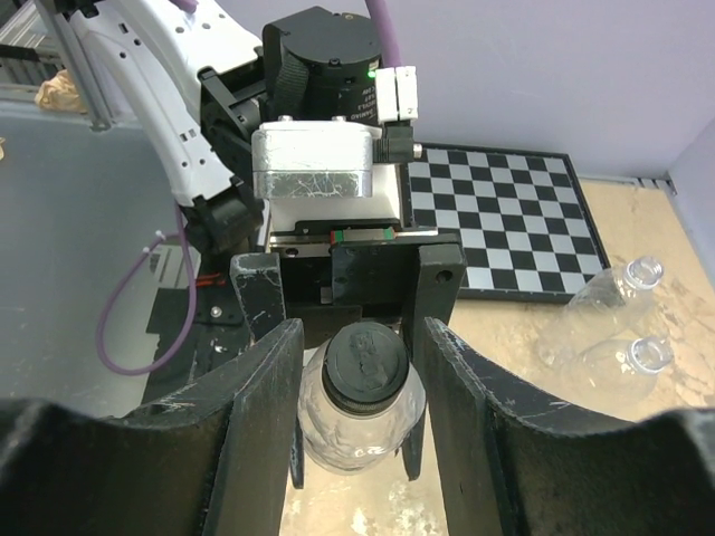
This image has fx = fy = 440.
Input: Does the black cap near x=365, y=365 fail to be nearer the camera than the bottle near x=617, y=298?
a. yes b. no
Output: b
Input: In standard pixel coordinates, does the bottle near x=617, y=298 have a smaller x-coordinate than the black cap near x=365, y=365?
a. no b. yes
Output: a
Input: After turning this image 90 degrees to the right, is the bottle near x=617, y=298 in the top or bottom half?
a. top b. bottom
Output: b
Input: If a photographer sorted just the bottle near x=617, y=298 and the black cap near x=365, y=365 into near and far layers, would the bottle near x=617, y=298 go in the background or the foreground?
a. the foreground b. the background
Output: b
